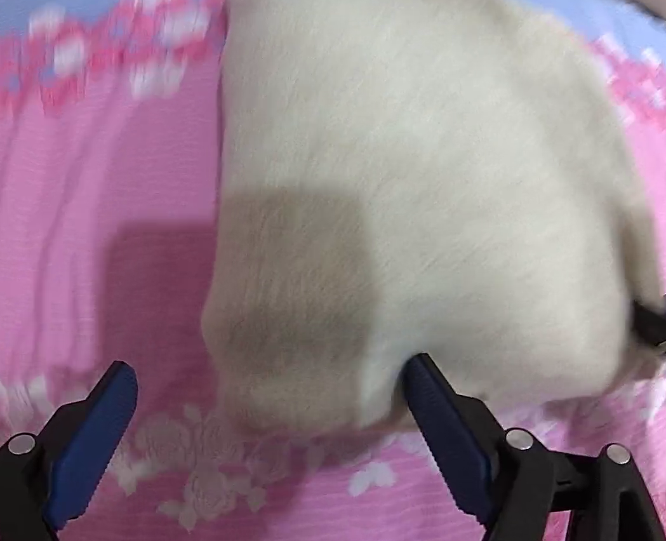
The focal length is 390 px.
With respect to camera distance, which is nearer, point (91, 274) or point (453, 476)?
point (453, 476)

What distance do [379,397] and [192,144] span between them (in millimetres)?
157

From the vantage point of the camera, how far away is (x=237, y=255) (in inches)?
4.66

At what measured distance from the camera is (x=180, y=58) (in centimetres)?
20.8

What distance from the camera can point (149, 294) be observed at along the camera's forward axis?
0.546 feet

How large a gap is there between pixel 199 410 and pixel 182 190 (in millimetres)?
108

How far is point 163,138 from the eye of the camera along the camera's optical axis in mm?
190

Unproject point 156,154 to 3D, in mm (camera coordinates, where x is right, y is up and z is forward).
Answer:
(-93, 62, 186)

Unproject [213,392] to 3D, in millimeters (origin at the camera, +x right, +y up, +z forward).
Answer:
(-51, -54, 159)

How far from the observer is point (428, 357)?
0.386ft

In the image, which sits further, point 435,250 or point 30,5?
point 30,5

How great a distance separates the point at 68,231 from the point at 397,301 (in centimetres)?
16.7

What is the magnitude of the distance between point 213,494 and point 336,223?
12.9 centimetres

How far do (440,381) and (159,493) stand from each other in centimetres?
13.4

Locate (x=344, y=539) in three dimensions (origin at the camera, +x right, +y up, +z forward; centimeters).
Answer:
(1.1, -12.4, 14.9)

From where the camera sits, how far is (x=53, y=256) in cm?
16.3

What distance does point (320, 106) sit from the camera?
0.132 metres

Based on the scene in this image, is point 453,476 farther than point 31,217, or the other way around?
point 31,217

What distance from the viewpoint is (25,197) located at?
16.9 cm

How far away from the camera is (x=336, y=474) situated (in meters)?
0.158

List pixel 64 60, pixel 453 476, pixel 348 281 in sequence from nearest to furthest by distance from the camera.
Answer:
pixel 453 476 < pixel 348 281 < pixel 64 60

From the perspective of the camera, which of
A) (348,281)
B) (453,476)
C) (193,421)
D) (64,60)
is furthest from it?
(64,60)

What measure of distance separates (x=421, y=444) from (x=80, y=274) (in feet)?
0.604
